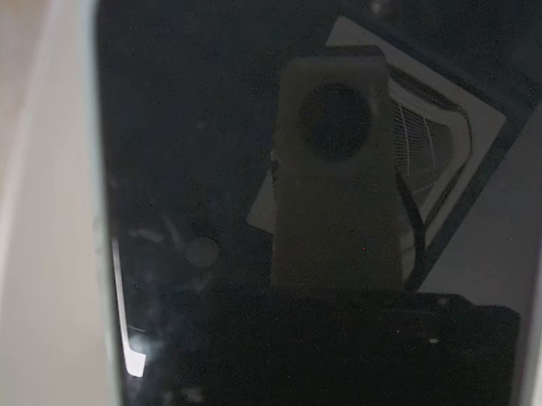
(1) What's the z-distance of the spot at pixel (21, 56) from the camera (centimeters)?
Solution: 32cm
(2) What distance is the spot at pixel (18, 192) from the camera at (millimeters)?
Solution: 202mm
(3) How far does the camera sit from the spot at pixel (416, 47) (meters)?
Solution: 0.06m
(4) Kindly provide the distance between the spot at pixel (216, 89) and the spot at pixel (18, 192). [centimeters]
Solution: 17cm
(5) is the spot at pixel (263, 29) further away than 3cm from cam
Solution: Yes
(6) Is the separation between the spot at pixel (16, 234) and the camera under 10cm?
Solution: No
